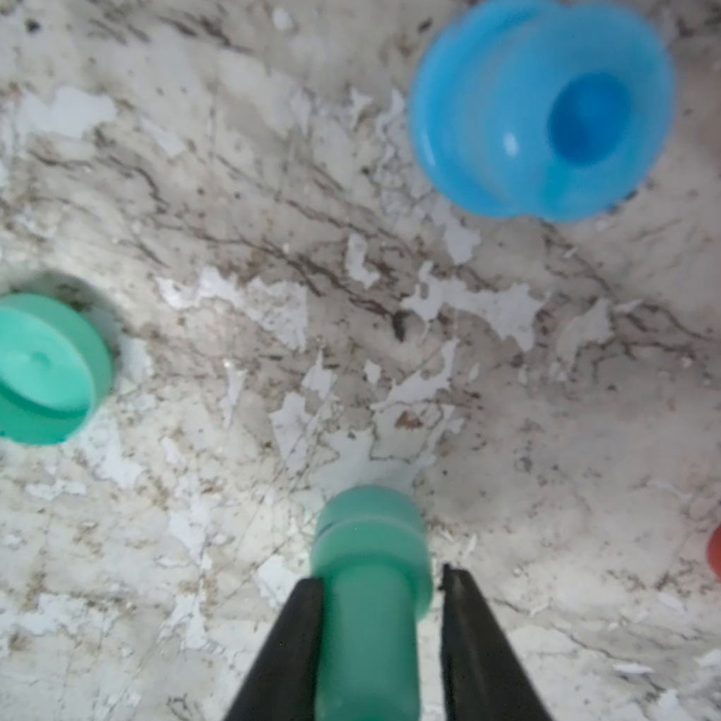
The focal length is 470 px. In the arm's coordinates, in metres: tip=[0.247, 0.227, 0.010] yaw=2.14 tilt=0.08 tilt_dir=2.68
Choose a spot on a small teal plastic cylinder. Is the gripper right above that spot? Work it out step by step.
Small teal plastic cylinder: pixel (383, 686)
Where the gripper would land: (368, 531)
Gap right in the image ≈ -0.001 m
Gap up in the image ≈ 0.012 m (measured in the arm's xy plane; from this camera angle, the point appears below the landing spot)
Image right, in the arm's axes = (cos(yaw), sin(yaw)) = (cos(2.14), sin(2.14)) = (-0.539, 0.842)
Image up, in the arm's axes = (-sin(yaw), cos(yaw)) = (-0.842, -0.539)
Move = gap right × image right + gap up × image up = -0.001 × (-0.539, 0.842) + 0.012 × (-0.842, -0.539) = (-0.010, -0.007) m
New position = tip + move = (0.247, 0.227) + (-0.010, -0.007) = (0.237, 0.220) m
Length of the move = √((-0.010)² + (-0.007)²) = 0.012 m
Lined up (within 0.02 m)? 0.012 < 0.02, so yes
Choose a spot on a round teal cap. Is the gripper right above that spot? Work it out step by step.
Round teal cap: pixel (26, 364)
Where the gripper would land: (368, 531)
Gap right in the image ≈ -0.065 m
Gap up in the image ≈ 0.044 m
Image right, in the arm's axes = (cos(yaw), sin(yaw)) = (cos(2.14), sin(2.14)) = (-0.539, 0.842)
Image up, in the arm's axes = (-sin(yaw), cos(yaw)) = (-0.842, -0.539)
Move = gap right × image right + gap up × image up = -0.065 × (-0.539, 0.842) + 0.044 × (-0.842, -0.539) = (-0.002, -0.078) m
New position = tip + move = (0.247, 0.227) + (-0.002, -0.078) = (0.245, 0.149) m
Length of the move = √((-0.002)² + (-0.078)²) = 0.078 m
Lined up (within 0.02 m)? 0.078 ≥ 0.02, so no
